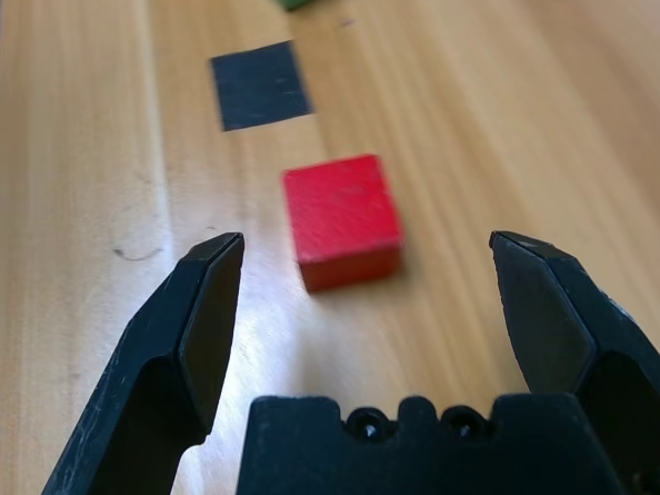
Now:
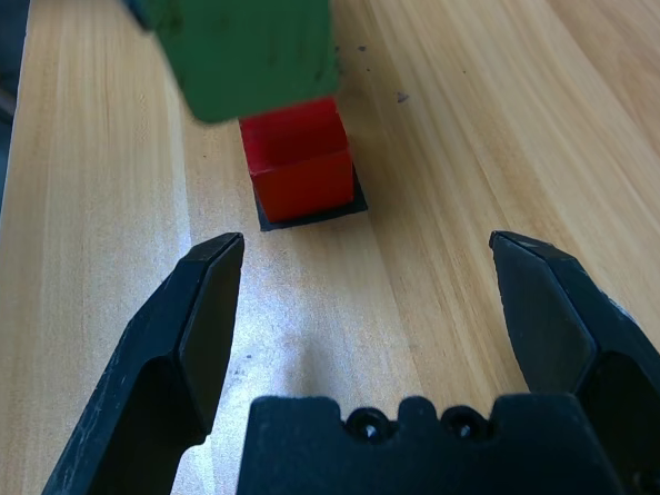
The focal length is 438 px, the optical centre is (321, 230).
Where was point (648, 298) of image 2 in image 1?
[541, 170]
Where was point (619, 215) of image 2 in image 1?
[524, 109]
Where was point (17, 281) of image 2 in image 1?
[10, 170]
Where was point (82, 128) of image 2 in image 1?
[61, 44]
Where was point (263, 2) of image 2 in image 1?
out of view
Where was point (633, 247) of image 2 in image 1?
[533, 133]
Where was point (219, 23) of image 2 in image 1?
out of view
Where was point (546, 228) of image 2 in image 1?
[463, 119]
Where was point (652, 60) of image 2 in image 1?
out of view
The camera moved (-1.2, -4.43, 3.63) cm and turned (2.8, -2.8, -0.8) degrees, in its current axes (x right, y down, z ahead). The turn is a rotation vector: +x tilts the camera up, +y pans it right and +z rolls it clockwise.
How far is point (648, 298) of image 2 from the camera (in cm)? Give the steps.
Same point in image 1: (541, 170)
Lens distortion: small
With the camera's turn undone = (541, 170) rotated by (-2.8, 2.8, 0.8) degrees = (568, 194)
Shift in y = 194 − 298 = -104 px
Pixels from centre = 194 − 230 = -36 px
Depth = (focal length × move down − pixels from centre × move ahead) / shift = (438 × (-4.43) − (-36) × 3.63) / (-104) = (-1940.34 − (-130.68)) / (-104) = -1809.66 / (-104) = 17.4 cm
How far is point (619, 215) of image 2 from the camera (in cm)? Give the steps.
Same point in image 1: (524, 109)
Lens distortion: small
With the camera's turn undone = (524, 109) rotated by (-2.8, 2.8, 0.8) degrees = (549, 132)
Shift in y = 132 − 215 = -83 px
Pixels from centre = 132 − 230 = -98 px
Depth = (focal length × move down − pixels from centre × move ahead) / shift = (438 × (-4.43) − (-98) × 3.63) / (-83) = (-1940.34 − (-355.74)) / (-83) = -1584.6 / (-83) = 19.1 cm
